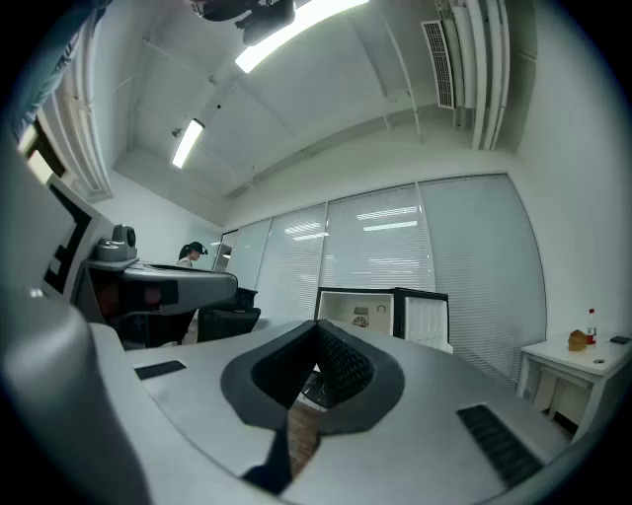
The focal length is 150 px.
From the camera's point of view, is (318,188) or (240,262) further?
(240,262)

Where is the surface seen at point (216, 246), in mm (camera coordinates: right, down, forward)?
(-2533, -36, 3311)

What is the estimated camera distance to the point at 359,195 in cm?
166.5

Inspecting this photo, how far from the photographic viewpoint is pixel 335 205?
1816 millimetres

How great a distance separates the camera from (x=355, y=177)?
5.828 ft

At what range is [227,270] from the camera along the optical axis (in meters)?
2.663

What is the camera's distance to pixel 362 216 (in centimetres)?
156.1

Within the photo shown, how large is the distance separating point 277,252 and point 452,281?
1990 mm

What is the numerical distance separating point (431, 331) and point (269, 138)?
3027 millimetres

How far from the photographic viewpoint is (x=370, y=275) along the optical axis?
4.317 feet

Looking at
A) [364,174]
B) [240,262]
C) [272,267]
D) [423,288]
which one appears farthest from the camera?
[240,262]

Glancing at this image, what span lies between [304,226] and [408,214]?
1245 mm

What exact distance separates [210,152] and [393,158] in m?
3.184

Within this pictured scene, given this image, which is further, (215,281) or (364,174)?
(364,174)

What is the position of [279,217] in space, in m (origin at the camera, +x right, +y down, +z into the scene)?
(-0.609, -0.481, 2.313)

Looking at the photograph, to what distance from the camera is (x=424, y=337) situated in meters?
0.540

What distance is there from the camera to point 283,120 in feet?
5.990

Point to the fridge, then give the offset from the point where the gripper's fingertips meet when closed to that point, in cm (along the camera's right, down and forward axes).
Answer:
(380, 310), offset (37.1, 31.3, 68.8)
